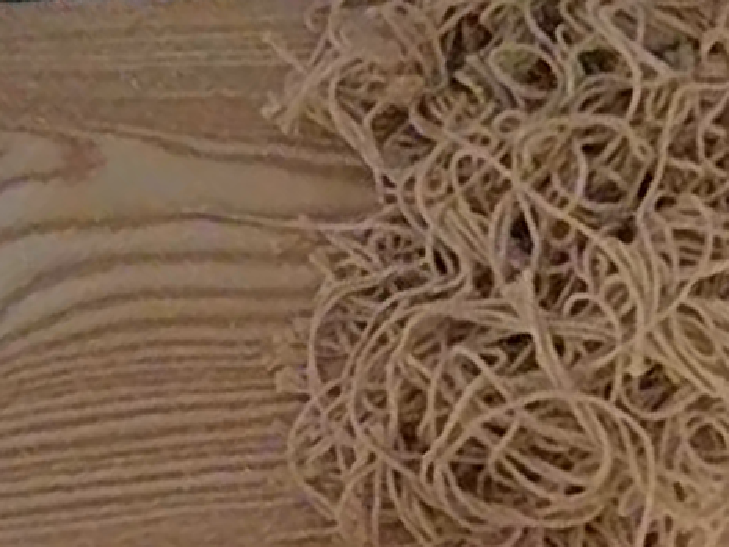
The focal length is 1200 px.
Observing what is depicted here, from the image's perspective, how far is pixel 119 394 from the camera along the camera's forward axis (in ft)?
1.196

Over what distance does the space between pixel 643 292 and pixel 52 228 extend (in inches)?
7.37

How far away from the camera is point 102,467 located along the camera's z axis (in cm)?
35.9

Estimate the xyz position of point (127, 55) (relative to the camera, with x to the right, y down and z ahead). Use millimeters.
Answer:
(-80, -74, 402)

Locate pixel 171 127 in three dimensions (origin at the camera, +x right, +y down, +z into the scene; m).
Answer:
(-0.064, -0.048, 0.393)

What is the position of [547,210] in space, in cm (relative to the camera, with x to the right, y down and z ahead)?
(5.1, -1.8, 33.6)

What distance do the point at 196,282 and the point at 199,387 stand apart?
3.5 cm

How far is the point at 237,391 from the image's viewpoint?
1.189ft

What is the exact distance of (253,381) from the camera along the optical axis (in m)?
0.363

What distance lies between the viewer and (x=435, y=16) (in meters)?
0.368

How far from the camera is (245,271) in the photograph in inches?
14.83

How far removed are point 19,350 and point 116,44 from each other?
4.30 inches

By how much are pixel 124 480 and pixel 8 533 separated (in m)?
0.037

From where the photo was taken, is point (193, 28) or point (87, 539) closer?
point (87, 539)

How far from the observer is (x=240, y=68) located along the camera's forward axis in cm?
39.5

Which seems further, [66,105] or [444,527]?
[66,105]

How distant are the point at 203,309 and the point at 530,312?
0.108 metres

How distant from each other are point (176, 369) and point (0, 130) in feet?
0.331

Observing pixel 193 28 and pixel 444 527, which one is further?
pixel 193 28

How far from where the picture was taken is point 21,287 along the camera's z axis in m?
0.374

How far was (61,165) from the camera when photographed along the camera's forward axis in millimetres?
392
